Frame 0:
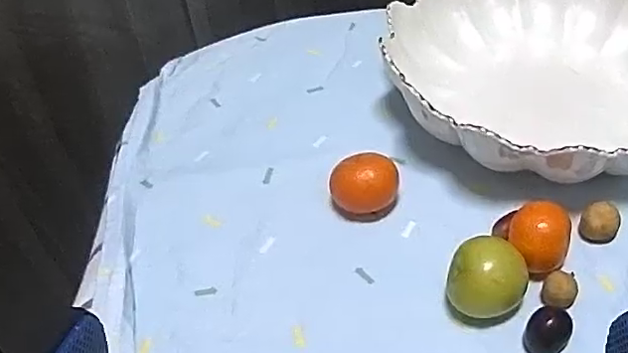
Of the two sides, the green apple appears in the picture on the right.
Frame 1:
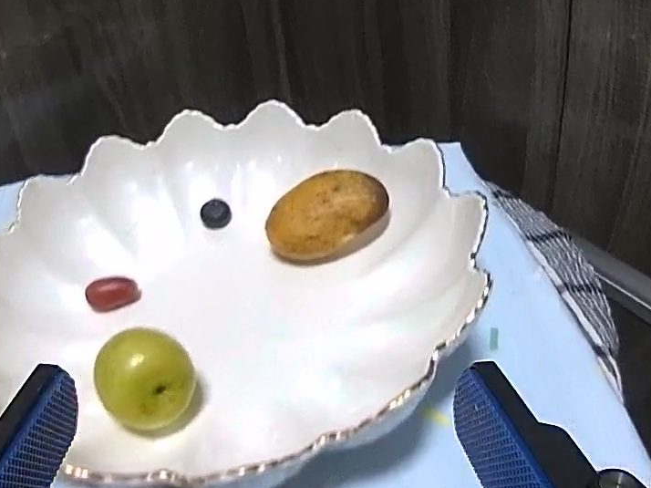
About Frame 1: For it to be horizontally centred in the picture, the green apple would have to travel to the right.
